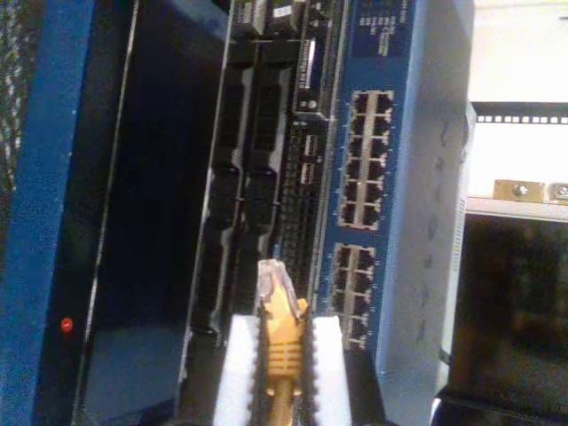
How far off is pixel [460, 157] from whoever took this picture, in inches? Roughly 20.2 in.
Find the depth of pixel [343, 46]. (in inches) Roughly 13.8 in.
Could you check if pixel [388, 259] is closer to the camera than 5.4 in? No.
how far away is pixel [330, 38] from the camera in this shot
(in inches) Roughly 13.6 in.
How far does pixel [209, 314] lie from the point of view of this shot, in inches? Roughly 14.3 in.
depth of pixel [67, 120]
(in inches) Roughly 14.9 in.
